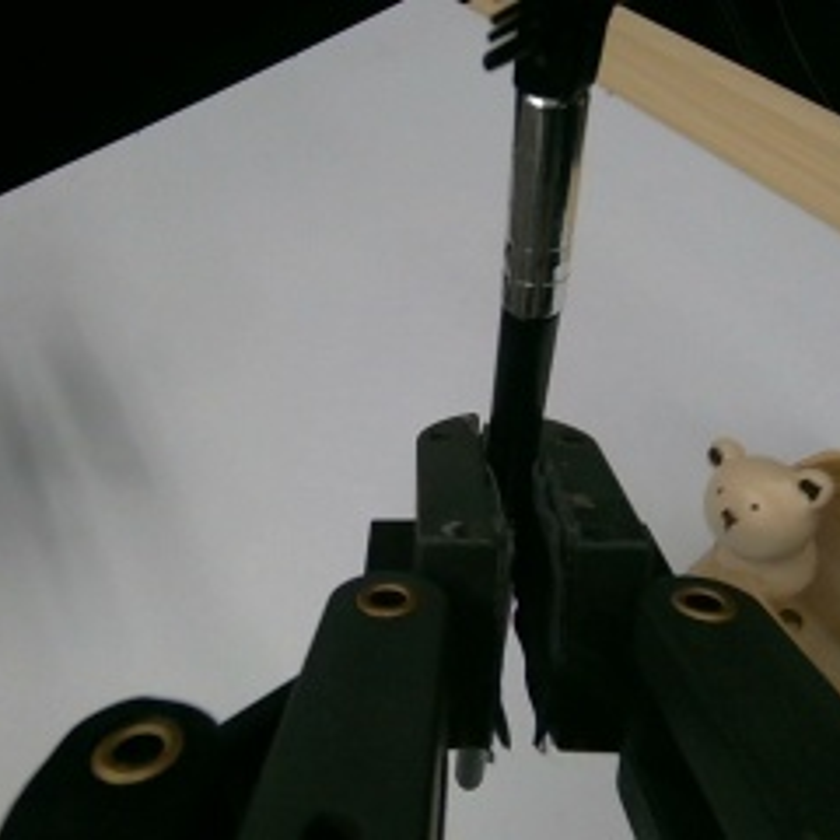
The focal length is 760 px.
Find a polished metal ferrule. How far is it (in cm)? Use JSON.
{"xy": [551, 117], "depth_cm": 6.9}
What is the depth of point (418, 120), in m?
0.474
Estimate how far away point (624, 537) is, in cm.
7.6
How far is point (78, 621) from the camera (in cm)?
31.8
